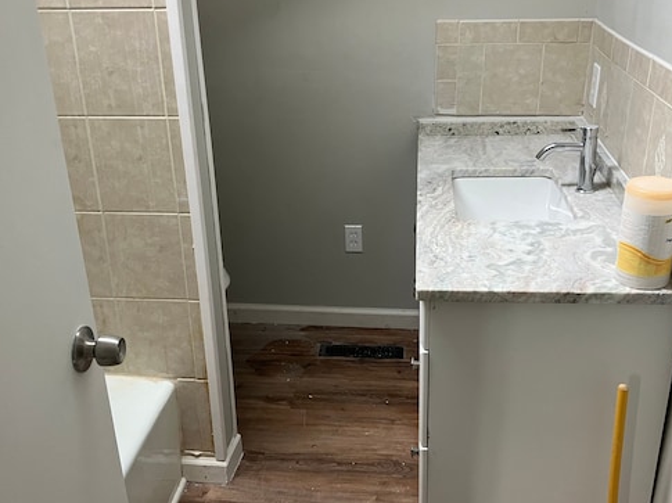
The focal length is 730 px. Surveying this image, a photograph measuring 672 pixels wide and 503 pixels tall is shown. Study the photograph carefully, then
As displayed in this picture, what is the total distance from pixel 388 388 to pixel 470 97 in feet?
3.49

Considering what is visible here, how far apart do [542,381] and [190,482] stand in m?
1.14

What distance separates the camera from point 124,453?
1.80m

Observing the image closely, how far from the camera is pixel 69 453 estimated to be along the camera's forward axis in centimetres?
102

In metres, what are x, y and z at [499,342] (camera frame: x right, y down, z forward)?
(0.35, 0.19, 1.55)

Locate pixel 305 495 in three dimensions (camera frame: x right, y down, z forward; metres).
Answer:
(-0.09, 0.71, 2.12)

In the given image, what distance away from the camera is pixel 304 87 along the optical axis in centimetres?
262

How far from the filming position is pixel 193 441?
7.06ft

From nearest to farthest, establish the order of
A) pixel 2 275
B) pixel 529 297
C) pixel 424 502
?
pixel 2 275 < pixel 529 297 < pixel 424 502

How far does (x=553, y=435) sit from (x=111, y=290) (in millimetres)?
1199

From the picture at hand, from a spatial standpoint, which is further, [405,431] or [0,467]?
[405,431]

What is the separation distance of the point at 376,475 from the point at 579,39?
1.56 meters

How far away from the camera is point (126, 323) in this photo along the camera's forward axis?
2.03m

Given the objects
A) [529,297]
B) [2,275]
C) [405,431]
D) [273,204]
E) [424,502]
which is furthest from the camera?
[273,204]

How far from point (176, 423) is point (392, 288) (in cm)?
113

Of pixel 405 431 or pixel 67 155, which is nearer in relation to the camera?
pixel 67 155

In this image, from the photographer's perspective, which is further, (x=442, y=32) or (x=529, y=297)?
(x=442, y=32)

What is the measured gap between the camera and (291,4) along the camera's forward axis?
2.51 meters

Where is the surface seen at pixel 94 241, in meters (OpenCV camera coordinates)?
(-0.64, -0.03, 1.94)

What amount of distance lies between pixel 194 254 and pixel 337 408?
88 centimetres

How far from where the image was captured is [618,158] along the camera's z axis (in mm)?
2022

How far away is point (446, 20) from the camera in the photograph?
246 cm

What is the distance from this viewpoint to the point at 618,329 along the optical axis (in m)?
1.52
